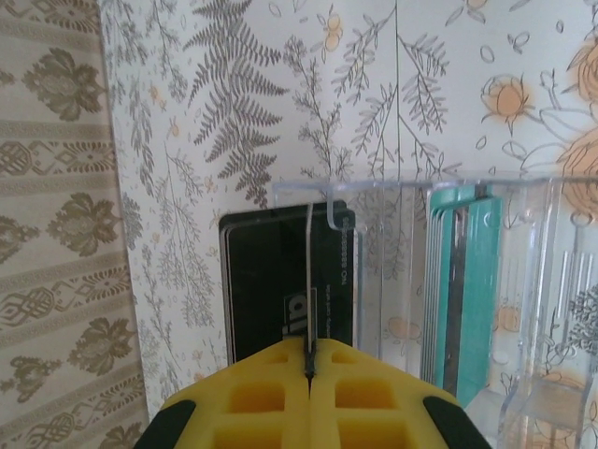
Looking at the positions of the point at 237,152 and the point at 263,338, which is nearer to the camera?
the point at 263,338

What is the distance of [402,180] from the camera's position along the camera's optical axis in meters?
0.199

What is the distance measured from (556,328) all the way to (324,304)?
0.116 metres

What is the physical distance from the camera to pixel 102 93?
389mm

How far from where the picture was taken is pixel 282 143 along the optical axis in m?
0.243

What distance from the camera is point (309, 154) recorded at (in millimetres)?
232

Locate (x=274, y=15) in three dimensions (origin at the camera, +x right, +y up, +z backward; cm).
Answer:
(-1.8, 13.3, -23.0)

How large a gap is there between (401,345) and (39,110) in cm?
38.3

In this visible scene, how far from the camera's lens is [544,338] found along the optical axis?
17.1 centimetres

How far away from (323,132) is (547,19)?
0.119m

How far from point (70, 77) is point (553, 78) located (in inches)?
16.16

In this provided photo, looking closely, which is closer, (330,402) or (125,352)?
(330,402)

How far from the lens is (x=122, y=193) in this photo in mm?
374

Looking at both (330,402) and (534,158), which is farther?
(534,158)

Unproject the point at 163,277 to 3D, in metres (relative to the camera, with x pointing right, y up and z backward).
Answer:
(-0.137, -0.051, -0.356)

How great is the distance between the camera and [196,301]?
32.9cm

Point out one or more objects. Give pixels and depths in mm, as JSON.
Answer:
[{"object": "thin credit card", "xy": [308, 282], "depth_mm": 127}, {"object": "black card", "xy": [266, 282], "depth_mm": 120}]

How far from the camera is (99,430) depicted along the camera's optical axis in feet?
1.378
